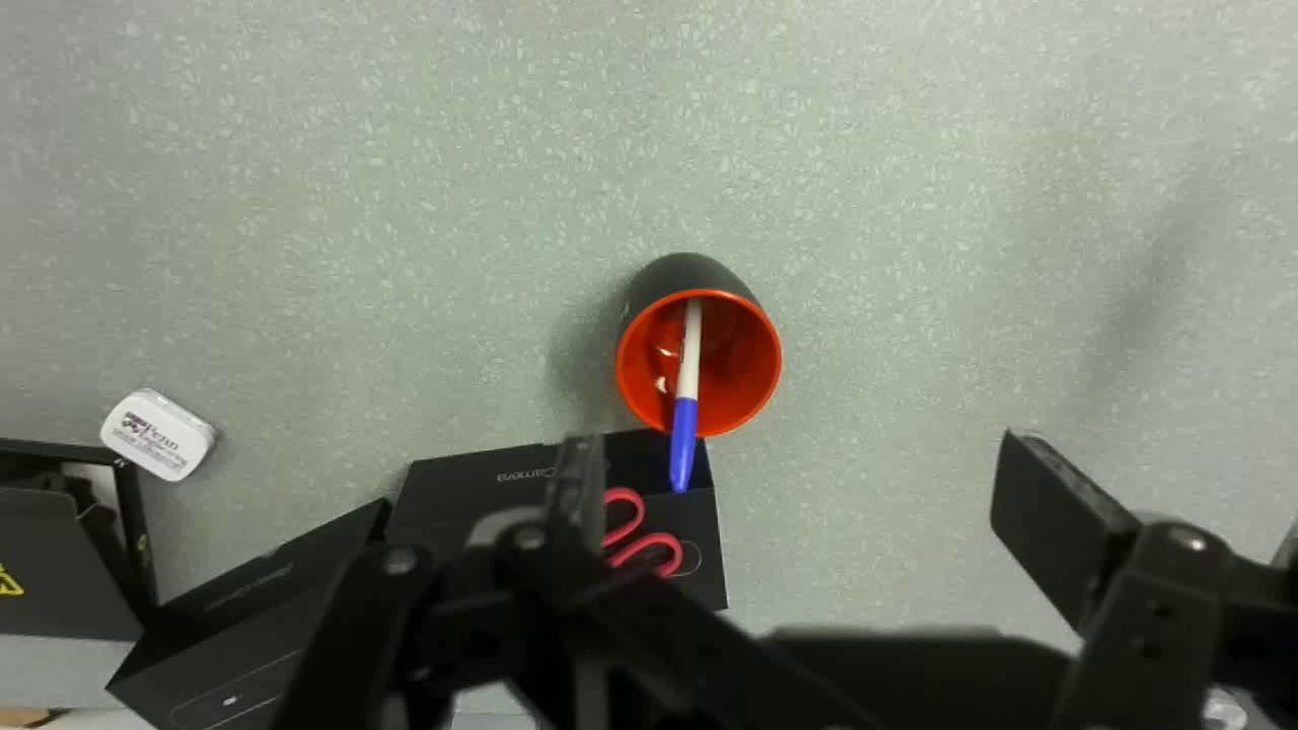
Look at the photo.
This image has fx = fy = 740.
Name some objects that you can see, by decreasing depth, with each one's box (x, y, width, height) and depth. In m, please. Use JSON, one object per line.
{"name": "black cardboard box", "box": [0, 439, 154, 269], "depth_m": 0.514}
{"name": "black cardboard box", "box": [109, 500, 279, 230], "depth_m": 0.494}
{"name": "white eraser", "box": [99, 388, 117, 94], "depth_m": 0.489}
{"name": "black cardboard box", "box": [387, 430, 340, 180], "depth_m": 0.475}
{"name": "red scissors", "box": [601, 487, 82, 91], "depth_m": 0.458}
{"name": "black and orange cup", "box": [615, 253, 167, 185], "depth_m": 0.441}
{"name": "blue and white marker", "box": [669, 298, 33, 195], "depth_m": 0.399}

